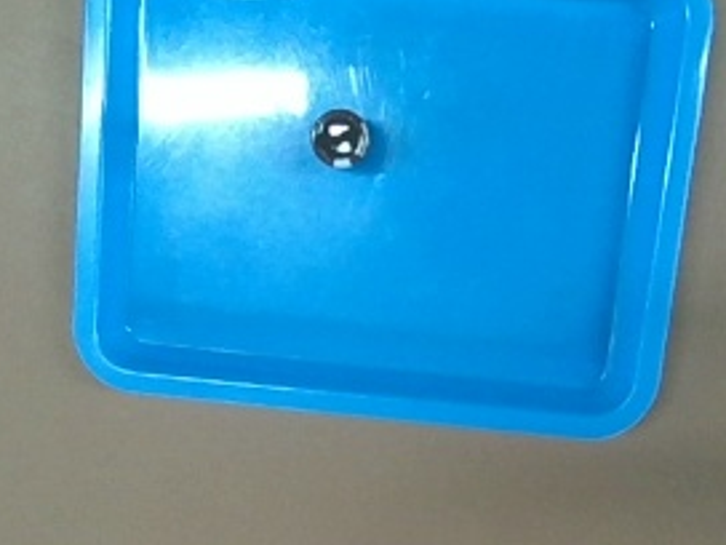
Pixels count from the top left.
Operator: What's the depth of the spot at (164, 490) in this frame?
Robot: The camera is 62.4 cm from the spot at (164, 490).
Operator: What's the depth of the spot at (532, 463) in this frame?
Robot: The camera is 61.4 cm from the spot at (532, 463).
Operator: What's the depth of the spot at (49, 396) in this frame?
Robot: The camera is 62.2 cm from the spot at (49, 396).
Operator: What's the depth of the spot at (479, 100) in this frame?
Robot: The camera is 59.7 cm from the spot at (479, 100).
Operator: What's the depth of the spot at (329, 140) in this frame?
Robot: The camera is 55.4 cm from the spot at (329, 140).
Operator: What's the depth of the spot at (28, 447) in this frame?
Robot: The camera is 62.5 cm from the spot at (28, 447).
